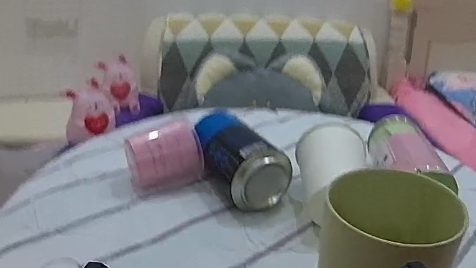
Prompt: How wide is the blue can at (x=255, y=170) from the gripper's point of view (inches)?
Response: Somewhere near 2.2 inches.

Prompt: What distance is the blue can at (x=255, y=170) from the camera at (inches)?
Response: It's about 13.2 inches away.

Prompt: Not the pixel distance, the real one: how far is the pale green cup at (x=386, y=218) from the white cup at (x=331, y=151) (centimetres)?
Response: Estimated: 12.8 centimetres.

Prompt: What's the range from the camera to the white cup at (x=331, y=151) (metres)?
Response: I'd estimate 0.344 metres.

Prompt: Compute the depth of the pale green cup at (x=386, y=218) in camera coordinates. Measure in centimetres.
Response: The camera is 22.5 centimetres from the pale green cup at (x=386, y=218).

